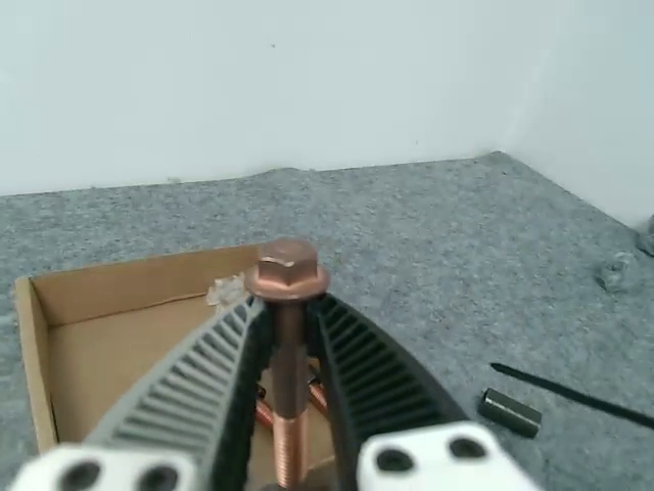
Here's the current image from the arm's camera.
What distance is the surface at (212, 137) from the camera at, in centimeters? Answer in a sentence. -> The surface at (212, 137) has a depth from the camera of 44.1 centimetres.
Roughly how much farther back than the copper bolt @ (291, 274) is the surface at (194, 256), in centimeters? Answer in a sentence. -> The camera's distance to the surface at (194, 256) is greater than its distance to the copper bolt @ (291, 274) by 18.8 centimetres.
Report the depth value at the surface at (188, 57). Use centimeters. Answer in a sentence. -> Measured from the camera, the surface at (188, 57) is 38.8 centimetres away.
Tell me how far into the scene the surface at (576, 257) sits, measured from the camera. Use centimeters. Answer in a sentence. -> Along the camera's viewing axis, the surface at (576, 257) is 49.3 centimetres out.
